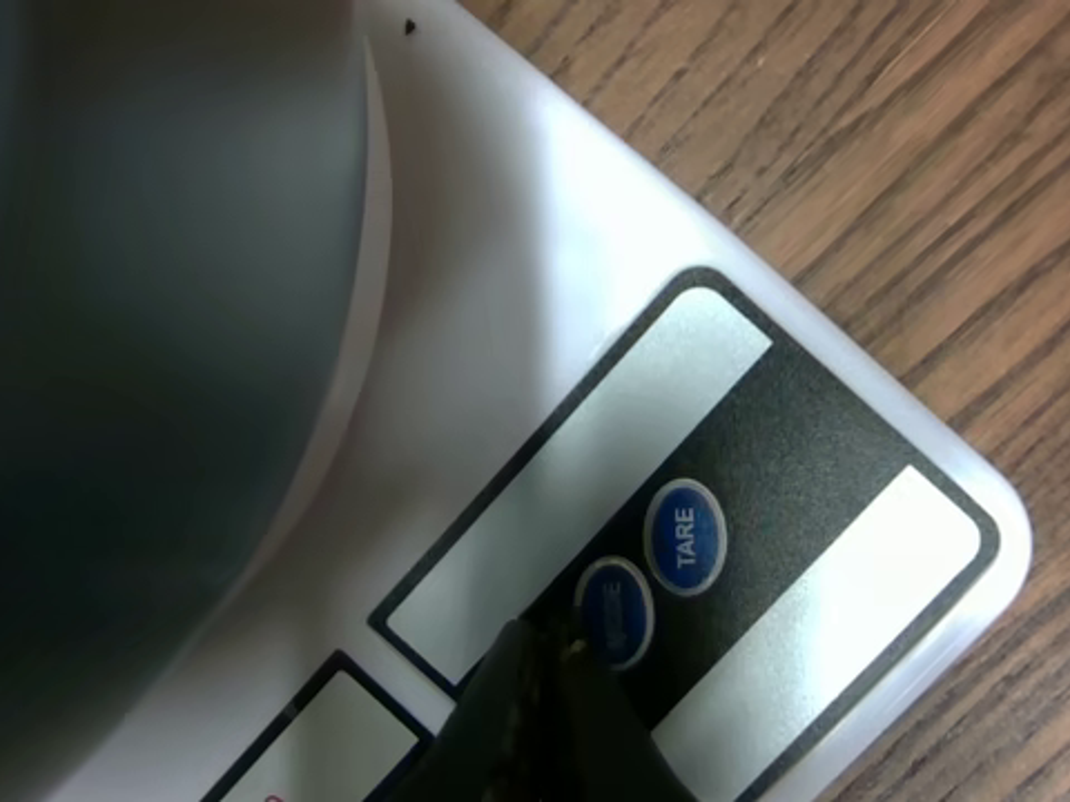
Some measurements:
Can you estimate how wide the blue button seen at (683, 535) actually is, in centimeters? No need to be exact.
1 centimeter.
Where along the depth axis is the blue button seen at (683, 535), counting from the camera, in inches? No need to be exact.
4 inches.
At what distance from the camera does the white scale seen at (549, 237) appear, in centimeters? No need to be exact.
10 centimeters.
